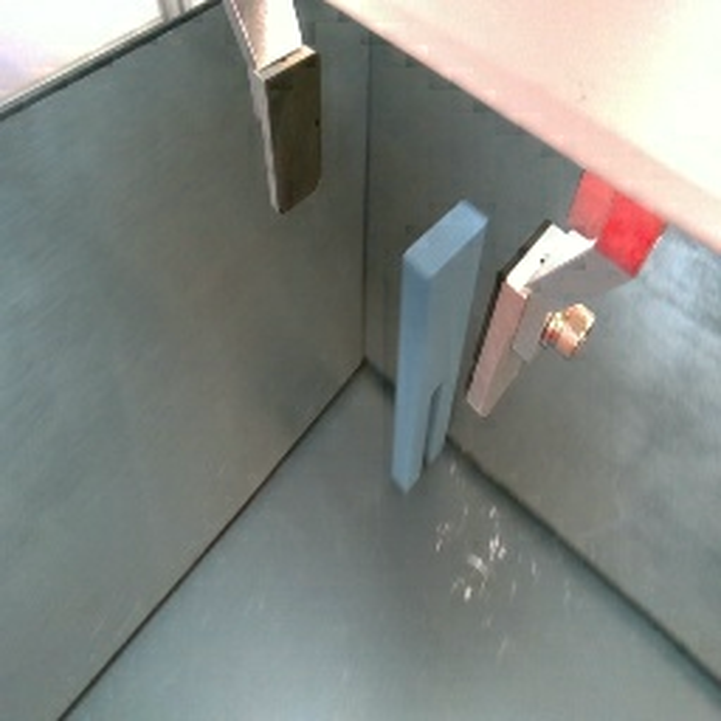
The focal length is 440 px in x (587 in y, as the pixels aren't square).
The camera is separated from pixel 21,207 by twenty-three centimetres.
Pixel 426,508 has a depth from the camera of twenty-nine centimetres.
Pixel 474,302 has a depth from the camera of thirty centimetres.
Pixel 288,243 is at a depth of thirty-one centimetres.
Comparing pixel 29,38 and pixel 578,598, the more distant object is pixel 29,38.
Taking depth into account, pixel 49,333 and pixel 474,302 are twenty-five centimetres apart.
